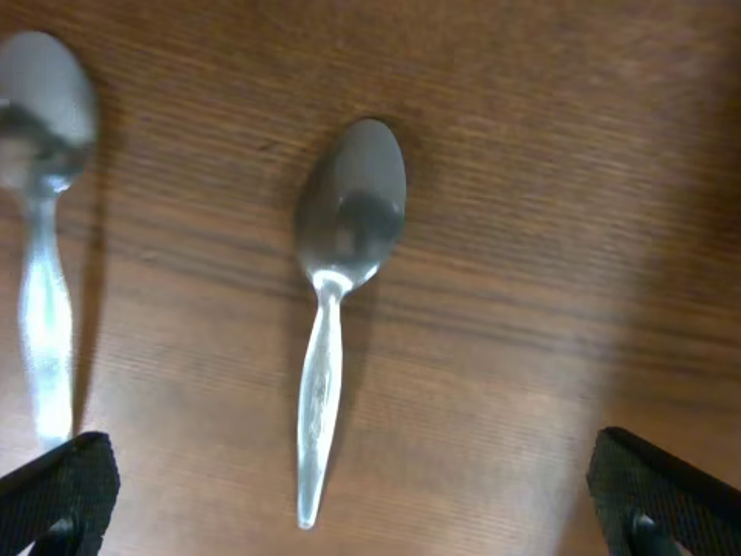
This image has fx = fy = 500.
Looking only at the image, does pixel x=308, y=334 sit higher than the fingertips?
yes
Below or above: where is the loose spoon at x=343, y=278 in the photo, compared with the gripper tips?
above
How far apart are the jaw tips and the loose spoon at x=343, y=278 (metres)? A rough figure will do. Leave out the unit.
0.06
